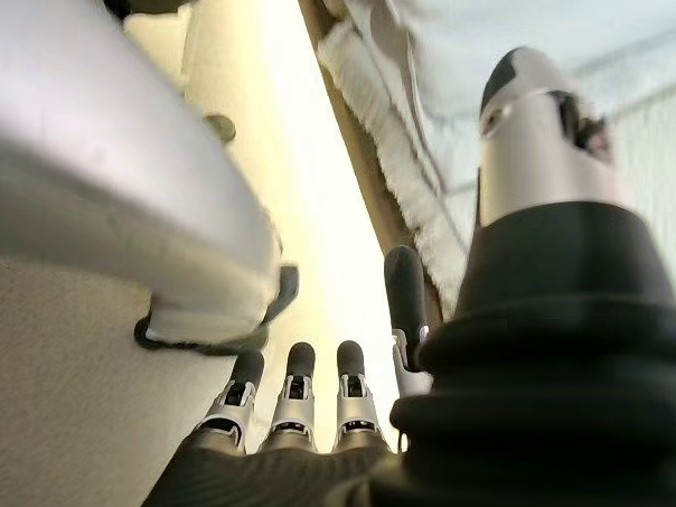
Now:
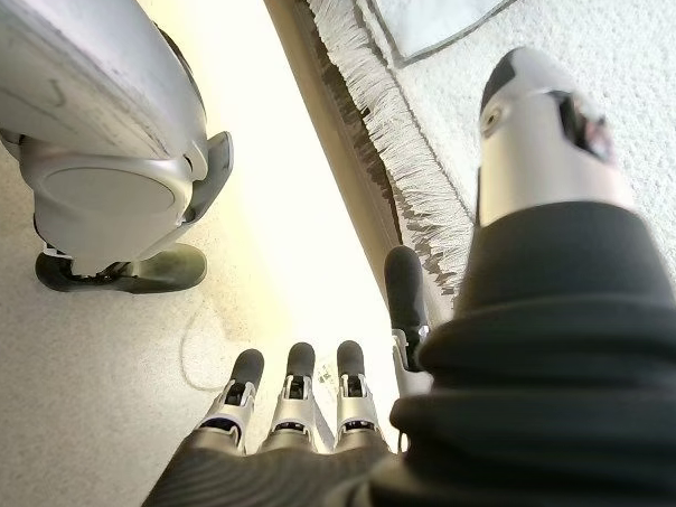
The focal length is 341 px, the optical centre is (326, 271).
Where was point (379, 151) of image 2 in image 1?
[427, 264]
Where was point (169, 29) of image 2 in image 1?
[262, 137]
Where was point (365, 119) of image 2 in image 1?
[415, 235]
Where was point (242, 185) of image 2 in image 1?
[307, 267]
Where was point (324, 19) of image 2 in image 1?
[385, 150]
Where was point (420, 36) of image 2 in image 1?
[466, 176]
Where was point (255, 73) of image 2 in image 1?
[328, 171]
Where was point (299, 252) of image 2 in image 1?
[353, 332]
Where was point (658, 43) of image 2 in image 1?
out of view
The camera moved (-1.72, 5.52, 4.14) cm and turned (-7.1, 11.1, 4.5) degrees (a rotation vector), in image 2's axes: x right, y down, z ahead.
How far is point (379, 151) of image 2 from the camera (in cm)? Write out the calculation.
In image 1: (427, 264)
Lens distortion: small
With the camera's turn undone = (427, 264) rotated by (7.1, -11.1, -4.5) degrees = (356, 217)
Disparity in y = 217 − 151 = 66 px
Pixels from centre = 217 − 271 = -54 px
Depth = (focal length × move down − pixels from centre × move ahead) / disparity = (341 × 5.52 − (-54) × 4.14) / 66 = (1882.32 − (-223.56)) / 66 = 2105.88 / 66 = 31.9 cm
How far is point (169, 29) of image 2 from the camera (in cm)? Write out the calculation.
In image 1: (262, 137)
Lens distortion: small
With the camera's turn undone = (262, 137) rotated by (7.1, -11.1, -4.5) degrees = (170, 84)
Disparity in y = 84 − 29 = 55 px
Pixels from centre = 84 − 271 = -187 px
Depth = (focal length × move down − pixels from centre × move ahead) / disparity = (341 × 5.52 − (-187) × 4.14) / 55 = (1882.32 − (-774.18)) / 55 = 2656.5 / 55 = 48.3 cm
